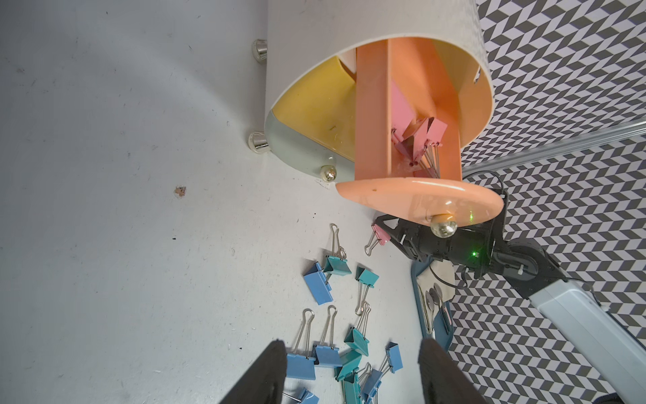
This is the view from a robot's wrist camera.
deeper object, the blue tray at x=418, y=290 vs the drawer cabinet at x=349, y=21: the blue tray
further back: the spot at x=187, y=295 or the spot at x=218, y=142: the spot at x=218, y=142
the spot at x=84, y=65 distance to camera: 186 mm
